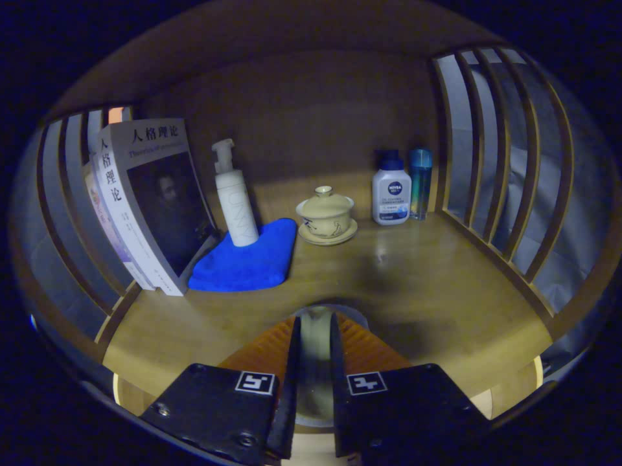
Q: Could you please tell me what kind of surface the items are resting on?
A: They are resting on a light brown wooden surface with slatted sides.
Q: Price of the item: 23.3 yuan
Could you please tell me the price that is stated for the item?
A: 23.3 yuan
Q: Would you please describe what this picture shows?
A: A fisheye view shows a gripper facing a wooden shelf that holds books, bottles, a blue cloth and a lidded cup on a saucer.
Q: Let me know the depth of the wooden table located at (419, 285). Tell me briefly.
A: I'd estimate 18.2 centimeters.
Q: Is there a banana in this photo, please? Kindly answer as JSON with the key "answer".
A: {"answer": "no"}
